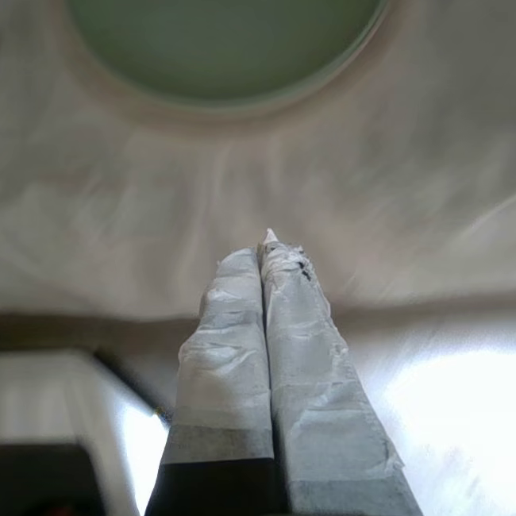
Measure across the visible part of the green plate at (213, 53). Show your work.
Actual size ≈ 14.7 cm
Edge pixels: (94, 53), (352, 53)
Size in the image = 352 - 94 = 258 px
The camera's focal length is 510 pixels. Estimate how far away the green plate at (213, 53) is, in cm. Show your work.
Depth = focal length * actual size / size in the image = 510 * 14.7 / 258 = 29.1 cm
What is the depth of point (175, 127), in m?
0.30
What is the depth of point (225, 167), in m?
0.30
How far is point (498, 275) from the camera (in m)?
0.41
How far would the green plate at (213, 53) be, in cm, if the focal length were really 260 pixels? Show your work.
Depth = focal length * actual size / size in the image = 260 * 14.7 / 258 = 14.8 cm
